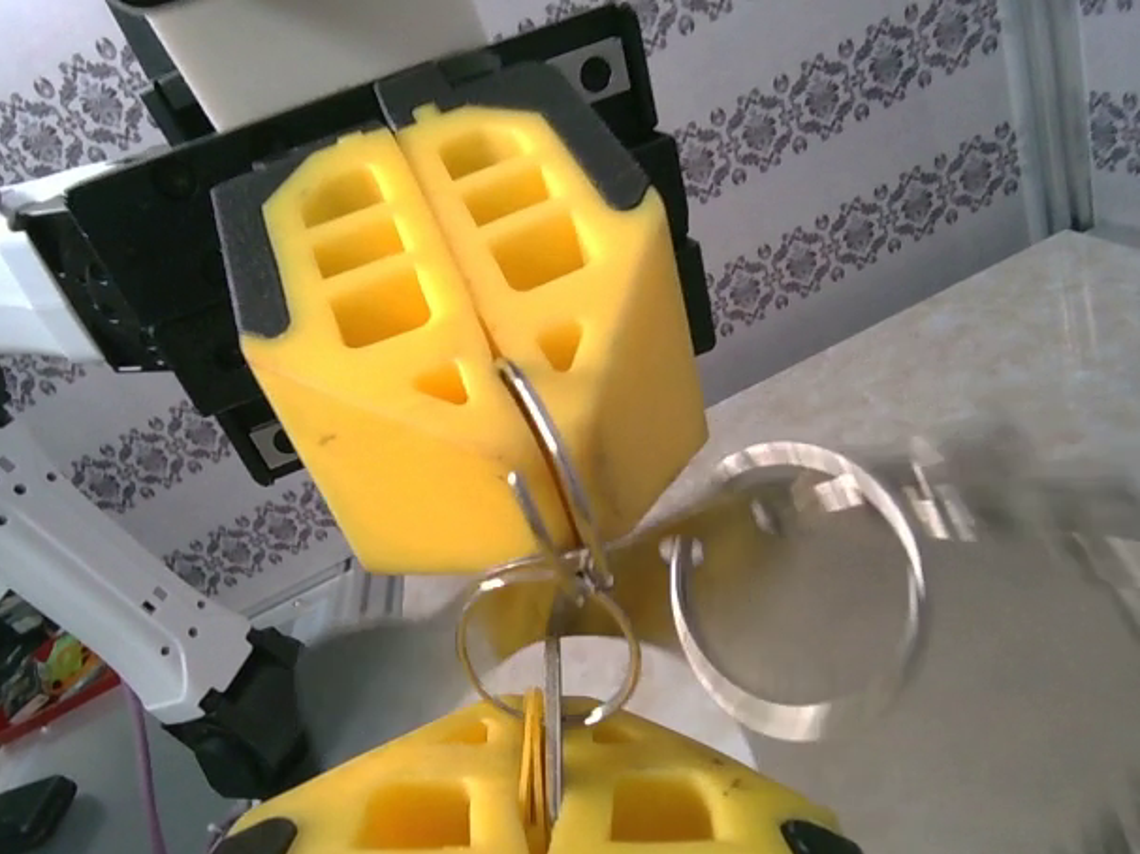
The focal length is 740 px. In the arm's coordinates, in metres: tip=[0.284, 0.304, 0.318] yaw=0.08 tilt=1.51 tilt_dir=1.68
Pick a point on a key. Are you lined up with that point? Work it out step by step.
Key: pixel (554, 734)
Going straight down, the gripper lands at: (543, 738)
Offset right in the image ~ 0.007 m
Offset up in the image ~ -0.011 m
Image right, in the arm's axes = (cos(yaw), sin(yaw)) = (cos(0.08), sin(0.08)) = (0.997, 0.080)
Image up, in the arm's axes = (-sin(yaw), cos(yaw)) = (-0.080, 0.997)
Move = offset right * image right + offset up * image up = 0.007 * (0.997, 0.080) + (-0.011) * (-0.080, 0.997) = (0.008, -0.010) m
Goal = tip + move = (0.284, 0.304) + (0.008, -0.010) = (0.292, 0.294) m
Length of the move = sqrt(0.008**2 + (-0.010)**2) = 0.013 m
Lined up (within 0.02 m)? 0.013 < 0.02, so yes
